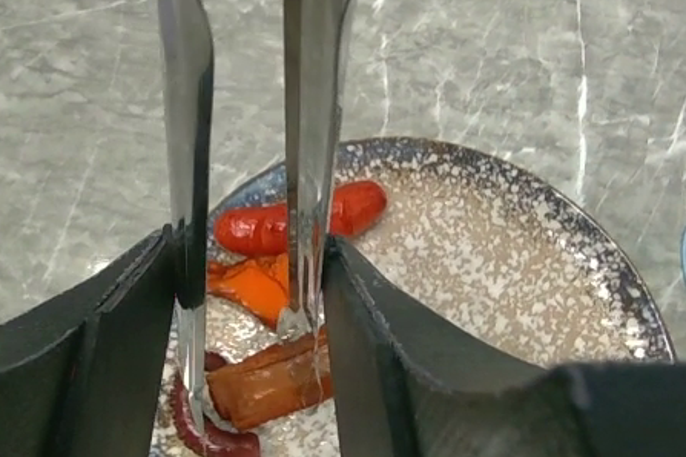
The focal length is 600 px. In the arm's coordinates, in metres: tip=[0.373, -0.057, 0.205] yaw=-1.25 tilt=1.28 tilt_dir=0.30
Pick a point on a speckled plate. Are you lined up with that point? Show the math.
Speckled plate: at (478, 238)
Spot straight below the gripper: (245, 339)
Offset right in the image ≈ 0.130 m
Offset up in the image ≈ 0.057 m
Image right, in the arm's axes = (cos(yaw), sin(yaw)) = (cos(-1.25), sin(-1.25)) = (0.315, -0.949)
Image up, in the arm's axes = (-sin(yaw), cos(yaw)) = (0.949, 0.315)
Move = offset right * image right + offset up * image up = 0.130 * (0.315, -0.949) + 0.057 * (0.949, 0.315) = (0.095, -0.105) m
Target = tip + move = (0.373, -0.057) + (0.095, -0.105) = (0.468, -0.162) m
Length of the move = sqrt(0.095^2 + (-0.105)^2) = 0.142 m
Lined up (within 0.02 m)? 0.142 >= 0.02, so no
